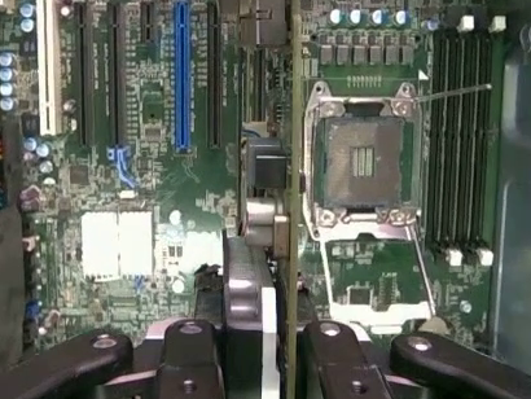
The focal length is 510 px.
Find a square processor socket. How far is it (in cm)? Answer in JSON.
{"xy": [359, 147], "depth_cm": 32.7}
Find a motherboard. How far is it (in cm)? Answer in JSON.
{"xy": [137, 93], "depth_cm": 32.2}
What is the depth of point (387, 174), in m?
0.329
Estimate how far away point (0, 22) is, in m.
0.316
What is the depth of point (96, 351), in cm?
9.5
